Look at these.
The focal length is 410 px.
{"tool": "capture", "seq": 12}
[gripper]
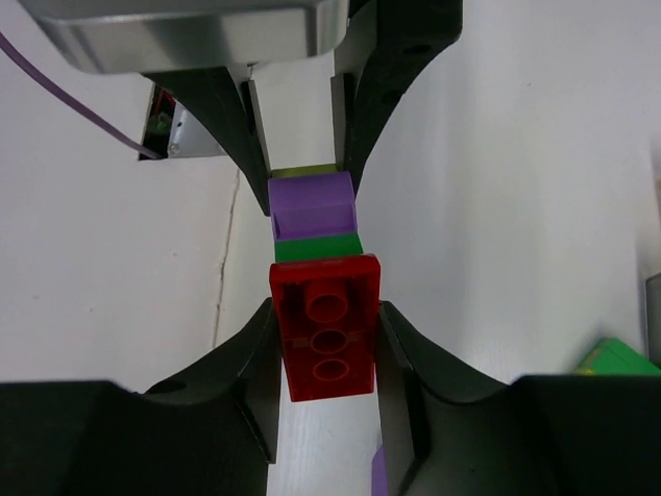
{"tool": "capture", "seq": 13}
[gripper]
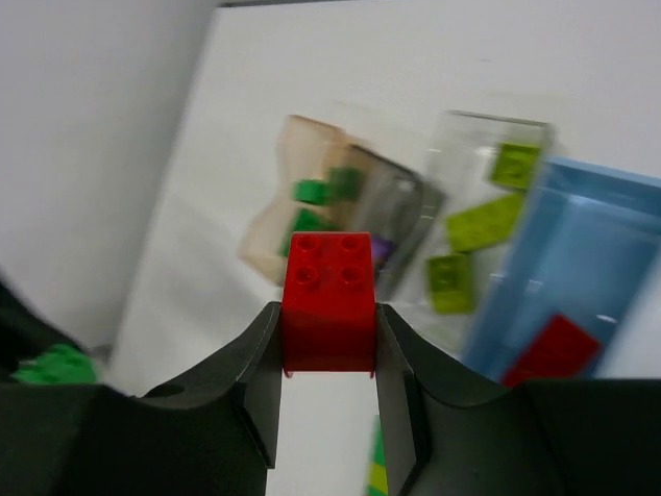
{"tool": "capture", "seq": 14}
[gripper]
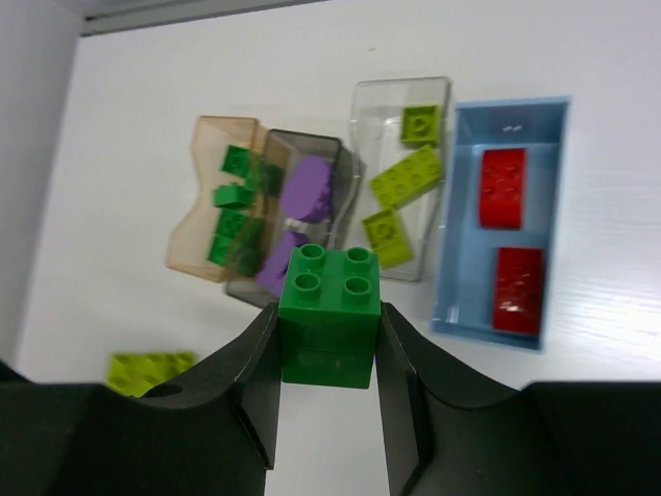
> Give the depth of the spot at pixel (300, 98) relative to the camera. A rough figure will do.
approx. 448 mm
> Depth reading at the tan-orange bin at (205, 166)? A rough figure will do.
approx. 439 mm
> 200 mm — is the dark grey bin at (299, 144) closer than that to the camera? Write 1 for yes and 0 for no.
0
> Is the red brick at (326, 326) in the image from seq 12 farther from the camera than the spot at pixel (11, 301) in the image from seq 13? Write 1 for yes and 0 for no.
0
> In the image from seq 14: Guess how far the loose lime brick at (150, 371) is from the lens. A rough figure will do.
approx. 225 mm
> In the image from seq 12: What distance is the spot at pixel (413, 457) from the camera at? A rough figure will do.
approx. 75 mm
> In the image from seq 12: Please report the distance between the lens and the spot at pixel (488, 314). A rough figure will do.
approx. 336 mm
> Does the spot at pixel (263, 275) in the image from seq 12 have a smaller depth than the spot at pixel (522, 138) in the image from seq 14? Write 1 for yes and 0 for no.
0
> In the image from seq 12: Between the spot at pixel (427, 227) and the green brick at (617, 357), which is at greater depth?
the spot at pixel (427, 227)
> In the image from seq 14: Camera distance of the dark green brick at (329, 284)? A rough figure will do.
approx. 137 mm
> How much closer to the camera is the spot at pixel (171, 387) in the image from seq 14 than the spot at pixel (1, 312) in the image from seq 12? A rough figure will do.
401 mm
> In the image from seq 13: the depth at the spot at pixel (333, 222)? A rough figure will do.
approx. 402 mm
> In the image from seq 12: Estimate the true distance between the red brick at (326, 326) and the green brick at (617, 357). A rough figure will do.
approx. 254 mm
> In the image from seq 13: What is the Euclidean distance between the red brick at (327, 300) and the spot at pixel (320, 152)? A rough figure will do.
approx. 353 mm
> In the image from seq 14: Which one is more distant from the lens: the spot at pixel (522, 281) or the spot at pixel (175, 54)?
the spot at pixel (175, 54)
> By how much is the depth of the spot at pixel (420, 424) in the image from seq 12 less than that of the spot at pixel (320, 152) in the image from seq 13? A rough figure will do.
397 mm
